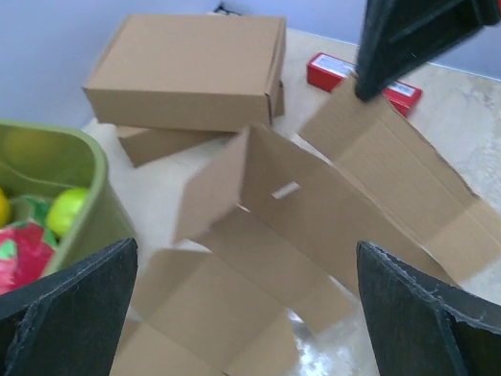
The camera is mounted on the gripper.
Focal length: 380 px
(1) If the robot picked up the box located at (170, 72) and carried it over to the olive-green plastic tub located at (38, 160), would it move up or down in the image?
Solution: down
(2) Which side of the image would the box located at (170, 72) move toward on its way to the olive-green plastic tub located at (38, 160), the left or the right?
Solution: left
